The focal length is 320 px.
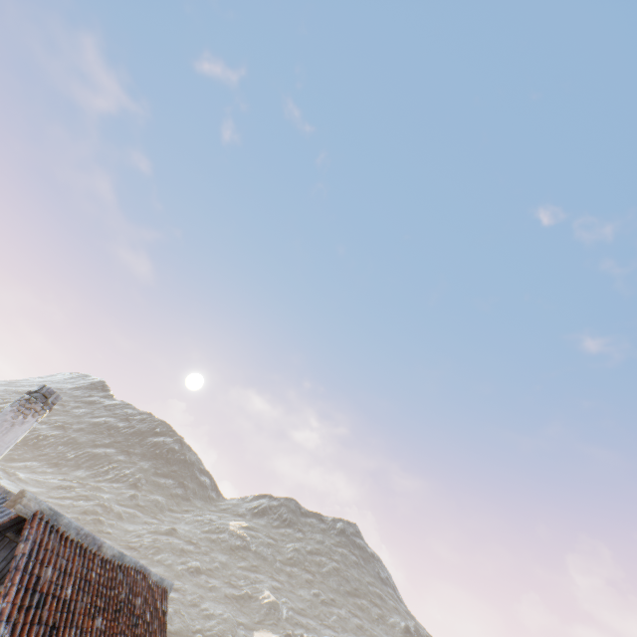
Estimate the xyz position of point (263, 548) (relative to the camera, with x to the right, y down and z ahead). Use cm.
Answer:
(-1273, 5308, 7338)

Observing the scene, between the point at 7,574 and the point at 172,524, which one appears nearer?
the point at 7,574

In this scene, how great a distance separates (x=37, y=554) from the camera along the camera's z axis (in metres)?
5.84

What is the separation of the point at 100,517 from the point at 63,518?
66332 millimetres

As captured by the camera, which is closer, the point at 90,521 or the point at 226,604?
the point at 226,604

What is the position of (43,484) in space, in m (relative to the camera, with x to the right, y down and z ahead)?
(-53.41, 32.16, 61.81)

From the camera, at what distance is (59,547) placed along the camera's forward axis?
21.1 feet

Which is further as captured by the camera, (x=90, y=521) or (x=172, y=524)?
(x=172, y=524)

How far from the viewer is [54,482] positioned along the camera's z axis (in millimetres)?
64688

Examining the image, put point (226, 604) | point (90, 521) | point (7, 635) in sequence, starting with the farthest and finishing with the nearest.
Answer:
point (90, 521), point (226, 604), point (7, 635)

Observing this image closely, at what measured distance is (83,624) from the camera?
21.7 feet

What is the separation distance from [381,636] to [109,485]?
67.0m

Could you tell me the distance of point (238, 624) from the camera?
43.5m

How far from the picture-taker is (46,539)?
616 cm

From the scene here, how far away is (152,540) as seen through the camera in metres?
56.4

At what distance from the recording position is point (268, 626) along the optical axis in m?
46.8

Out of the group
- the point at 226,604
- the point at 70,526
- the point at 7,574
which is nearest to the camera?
the point at 7,574

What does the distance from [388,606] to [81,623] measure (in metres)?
99.7

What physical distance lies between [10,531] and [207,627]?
1903 inches

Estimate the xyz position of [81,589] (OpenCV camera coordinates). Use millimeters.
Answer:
(-5034, 5751, 6754)

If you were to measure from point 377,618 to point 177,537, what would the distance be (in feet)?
152

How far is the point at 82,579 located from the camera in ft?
22.5

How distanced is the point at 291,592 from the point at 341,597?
16.6 m
